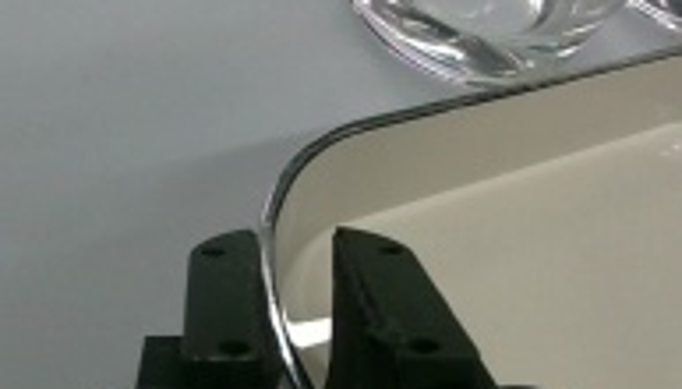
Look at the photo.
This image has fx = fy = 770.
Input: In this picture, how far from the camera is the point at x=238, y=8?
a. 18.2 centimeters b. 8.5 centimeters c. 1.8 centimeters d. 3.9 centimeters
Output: a.
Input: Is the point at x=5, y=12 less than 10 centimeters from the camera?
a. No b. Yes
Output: a.
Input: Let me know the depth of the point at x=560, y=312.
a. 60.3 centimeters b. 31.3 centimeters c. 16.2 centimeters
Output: c.
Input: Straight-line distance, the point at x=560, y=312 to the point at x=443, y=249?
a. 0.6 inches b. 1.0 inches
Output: b.
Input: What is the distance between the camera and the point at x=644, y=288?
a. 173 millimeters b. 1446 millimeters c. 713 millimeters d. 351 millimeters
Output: a.
